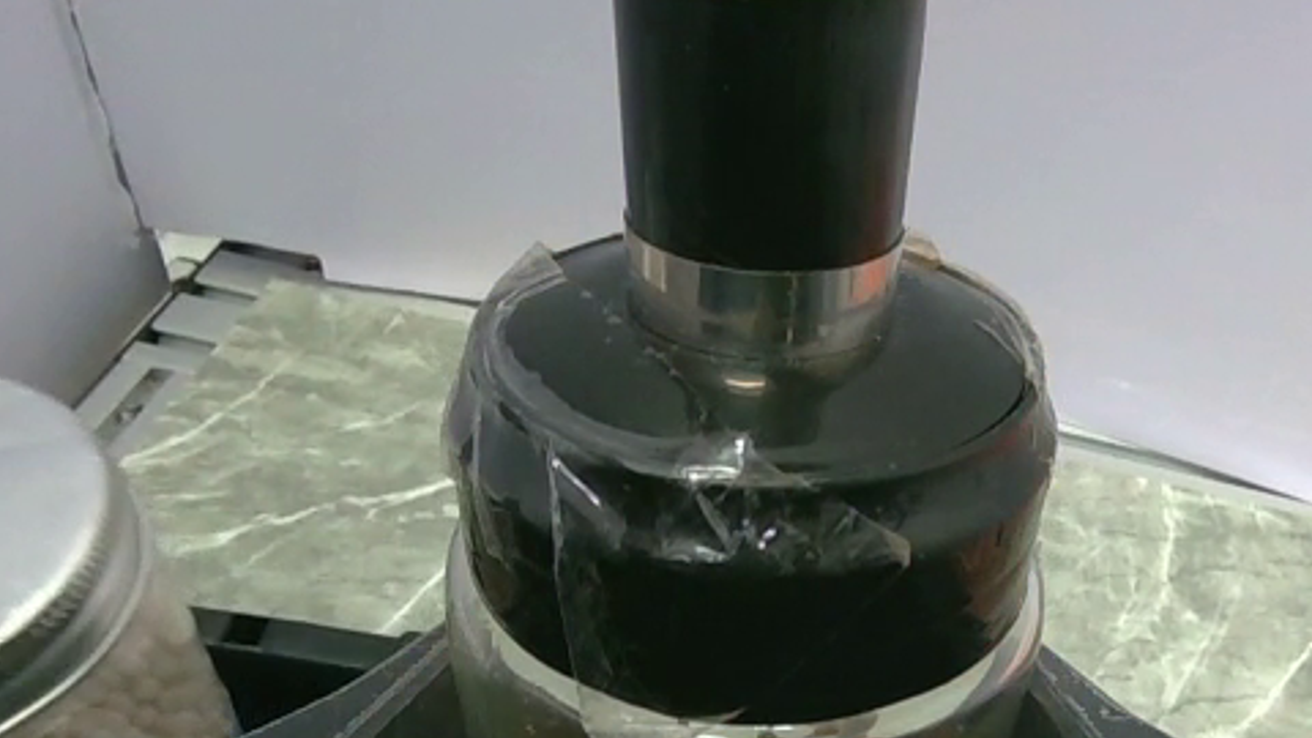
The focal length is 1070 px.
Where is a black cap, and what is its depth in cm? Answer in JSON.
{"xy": [772, 20], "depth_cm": 7.6}
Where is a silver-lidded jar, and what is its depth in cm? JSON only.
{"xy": [72, 687], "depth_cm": 13.2}
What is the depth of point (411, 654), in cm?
12.4
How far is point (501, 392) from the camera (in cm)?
9.1
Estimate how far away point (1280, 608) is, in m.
0.368
